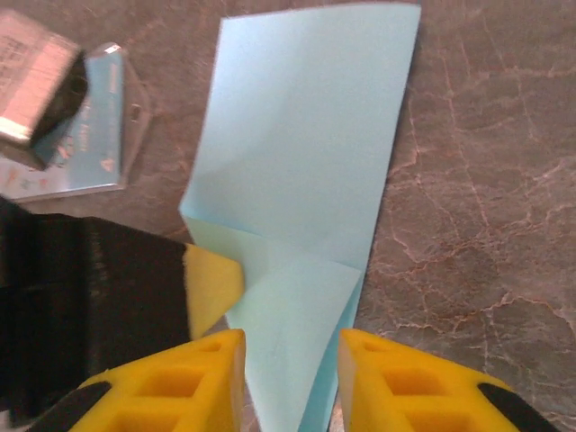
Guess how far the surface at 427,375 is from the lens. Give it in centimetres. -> Around 7 cm.
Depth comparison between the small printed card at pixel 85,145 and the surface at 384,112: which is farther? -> The small printed card at pixel 85,145 is further.
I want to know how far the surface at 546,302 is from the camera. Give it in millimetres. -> Approximately 112 mm.
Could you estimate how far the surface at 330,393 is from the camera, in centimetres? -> That's 14 cm.
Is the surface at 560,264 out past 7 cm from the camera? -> yes
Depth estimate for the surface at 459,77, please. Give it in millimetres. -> About 129 mm.
